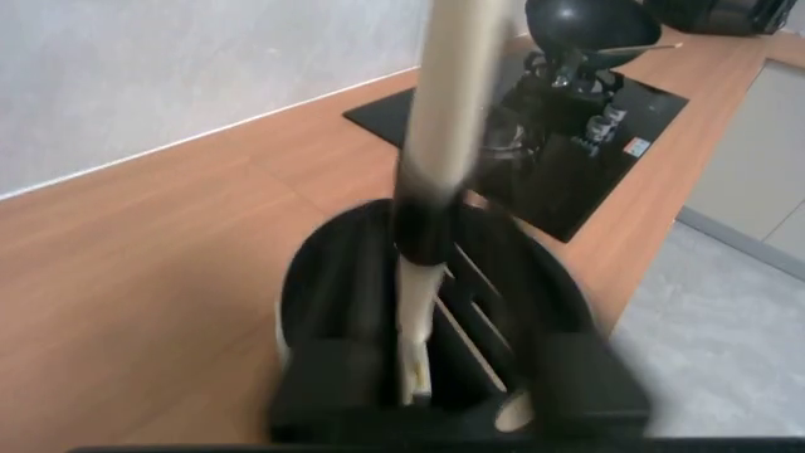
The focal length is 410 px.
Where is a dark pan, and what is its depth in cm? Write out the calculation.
Position in the image: (591, 25)
Endpoints: (531, 35), (659, 35)
Size in the image = 659 − 531 = 128 px
Real size ≈ 25.9 cm
Distance from the camera = focal length × real size ÷ size in the image = 410 × 25.9 ÷ 128 = 83.0 cm
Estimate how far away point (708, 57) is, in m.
1.147
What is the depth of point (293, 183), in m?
0.564
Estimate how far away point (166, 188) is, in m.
0.516
